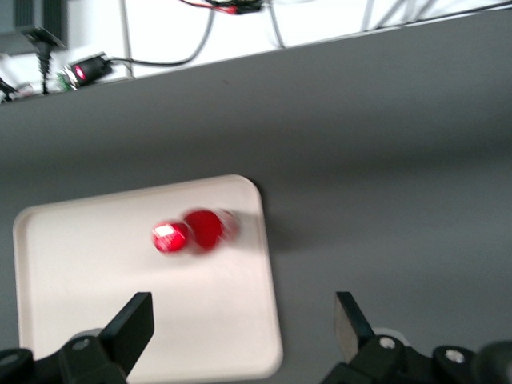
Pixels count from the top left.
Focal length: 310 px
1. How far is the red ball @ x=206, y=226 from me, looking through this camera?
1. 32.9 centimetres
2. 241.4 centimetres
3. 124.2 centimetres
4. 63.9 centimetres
1
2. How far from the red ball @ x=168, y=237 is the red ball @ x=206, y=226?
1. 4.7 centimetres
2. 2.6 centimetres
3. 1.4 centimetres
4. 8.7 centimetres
1
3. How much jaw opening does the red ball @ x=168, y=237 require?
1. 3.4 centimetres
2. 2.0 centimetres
1
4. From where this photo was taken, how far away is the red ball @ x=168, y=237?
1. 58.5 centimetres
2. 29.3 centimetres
2
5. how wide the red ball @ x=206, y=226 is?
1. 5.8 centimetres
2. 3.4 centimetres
2
